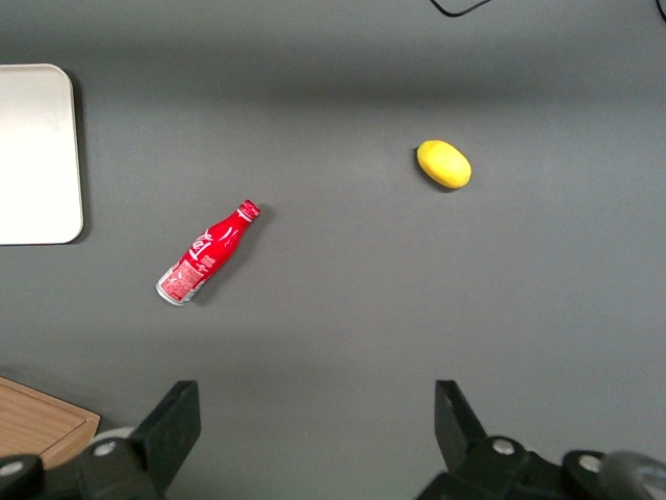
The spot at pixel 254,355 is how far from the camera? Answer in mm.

I'd say 611 mm.

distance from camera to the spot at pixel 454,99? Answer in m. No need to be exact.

The camera is 0.57 m from the spot at pixel 454,99.

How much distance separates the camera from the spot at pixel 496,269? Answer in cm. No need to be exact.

About 60 cm.

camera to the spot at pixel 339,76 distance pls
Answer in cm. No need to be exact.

57 cm from the camera.

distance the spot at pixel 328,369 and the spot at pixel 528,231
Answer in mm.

351 mm or so.

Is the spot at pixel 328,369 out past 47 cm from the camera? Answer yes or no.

Yes

